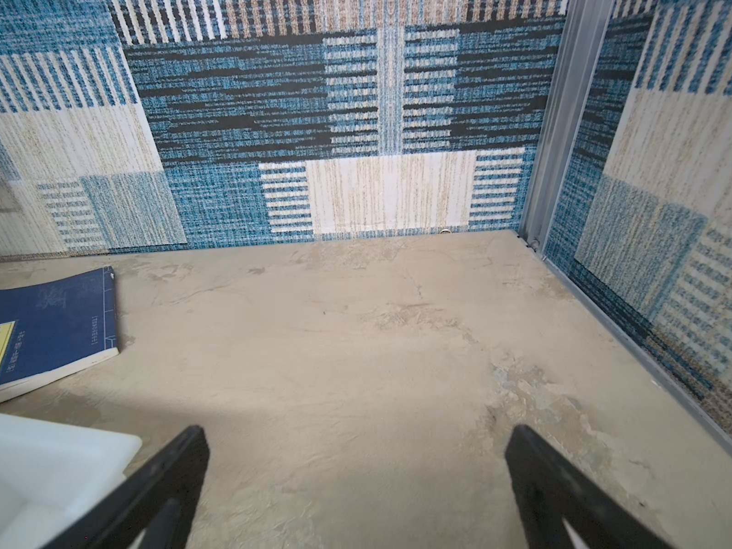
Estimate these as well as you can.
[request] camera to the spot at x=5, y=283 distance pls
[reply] 407 millimetres
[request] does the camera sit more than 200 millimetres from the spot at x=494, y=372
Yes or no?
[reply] yes
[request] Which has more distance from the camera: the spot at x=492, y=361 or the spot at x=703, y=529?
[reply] the spot at x=492, y=361
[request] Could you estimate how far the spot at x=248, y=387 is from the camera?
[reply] 260 millimetres
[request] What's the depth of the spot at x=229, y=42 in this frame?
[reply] 366 millimetres
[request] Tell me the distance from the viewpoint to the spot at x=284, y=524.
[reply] 182 millimetres
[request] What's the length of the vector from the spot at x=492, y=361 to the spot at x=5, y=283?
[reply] 619 millimetres
